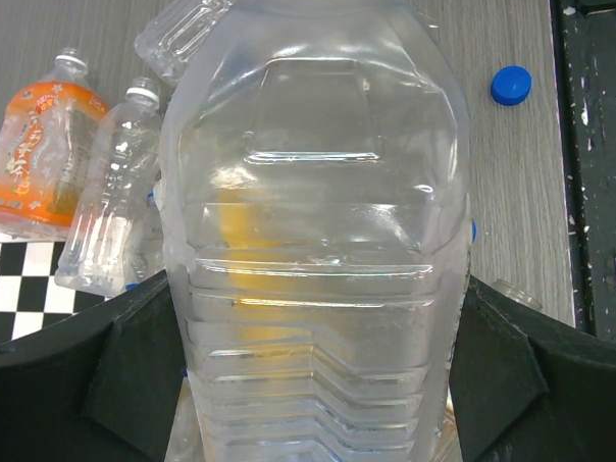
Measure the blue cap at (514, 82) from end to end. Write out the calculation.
Real size ≈ 3.3 cm
Endpoints: (496, 101), (527, 70)
Size in the image = √((527 − 496)² + (101 − 70)²) = 44 px
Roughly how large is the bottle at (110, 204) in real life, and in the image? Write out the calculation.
Real size ≈ 20.3 cm
Endpoints: (87, 290), (146, 78)
Size in the image = √((146 − 87)² + (290 − 78)²) = 220 px
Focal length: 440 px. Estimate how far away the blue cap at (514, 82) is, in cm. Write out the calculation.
Depth = focal length × real size ÷ size in the image = 440 × 3.3 ÷ 44 = 33.0 cm
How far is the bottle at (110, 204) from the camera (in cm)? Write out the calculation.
Depth = focal length × real size ÷ size in the image = 440 × 20.3 ÷ 220 = 40.6 cm
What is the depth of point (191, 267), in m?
0.102
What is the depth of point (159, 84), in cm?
46.0
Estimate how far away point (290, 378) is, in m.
0.111
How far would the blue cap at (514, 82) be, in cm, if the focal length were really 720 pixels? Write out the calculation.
Depth = focal length × real size ÷ size in the image = 720 × 3.3 ÷ 44 = 54.0 cm
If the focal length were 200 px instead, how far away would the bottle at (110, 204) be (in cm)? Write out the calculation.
Depth = focal length × real size ÷ size in the image = 200 × 20.3 ÷ 220 = 18.5 cm
